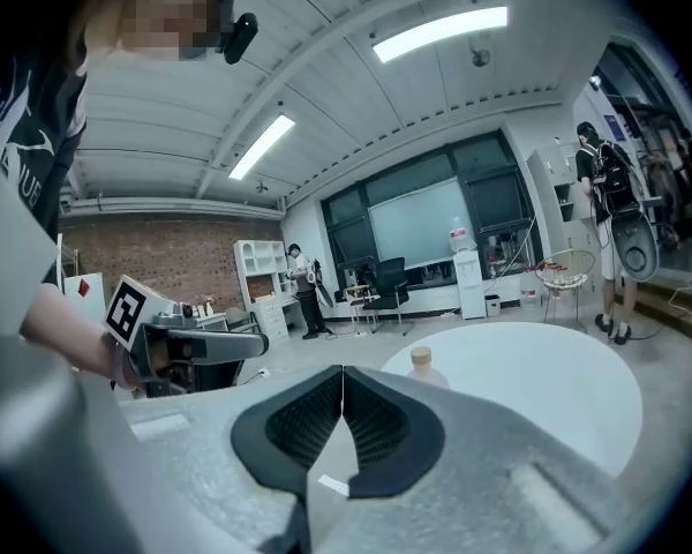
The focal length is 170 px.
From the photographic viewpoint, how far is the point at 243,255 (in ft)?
9.484

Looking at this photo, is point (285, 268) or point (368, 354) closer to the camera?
point (368, 354)

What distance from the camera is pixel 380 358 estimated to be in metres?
1.656

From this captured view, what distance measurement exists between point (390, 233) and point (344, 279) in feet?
4.388

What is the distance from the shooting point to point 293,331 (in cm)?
328.3

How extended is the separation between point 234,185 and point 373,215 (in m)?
2.622

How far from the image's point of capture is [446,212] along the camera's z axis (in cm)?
248.3

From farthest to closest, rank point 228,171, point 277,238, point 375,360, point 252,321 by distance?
point 277,238 > point 252,321 > point 228,171 > point 375,360

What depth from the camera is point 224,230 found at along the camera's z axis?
286.3 centimetres

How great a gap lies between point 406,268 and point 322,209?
215.1cm

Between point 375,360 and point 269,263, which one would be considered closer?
point 375,360

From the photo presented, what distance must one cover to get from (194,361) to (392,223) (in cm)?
319.2

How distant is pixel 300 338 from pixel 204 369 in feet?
9.361

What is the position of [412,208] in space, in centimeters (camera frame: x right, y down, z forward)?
(113.5, -117.9, 277.4)

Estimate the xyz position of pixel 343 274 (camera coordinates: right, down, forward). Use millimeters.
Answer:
(-61, -62, 3648)

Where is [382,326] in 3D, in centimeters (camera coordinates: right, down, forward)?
(55.5, 74.9, 257.4)

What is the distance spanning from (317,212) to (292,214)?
69.9cm

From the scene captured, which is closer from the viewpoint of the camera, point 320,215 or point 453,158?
point 453,158

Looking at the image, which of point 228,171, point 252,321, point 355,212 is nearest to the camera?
point 228,171

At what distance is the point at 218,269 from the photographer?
8.883 ft

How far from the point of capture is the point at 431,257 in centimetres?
271.4

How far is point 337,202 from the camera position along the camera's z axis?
3.562 m

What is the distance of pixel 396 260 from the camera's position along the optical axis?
2.470 m
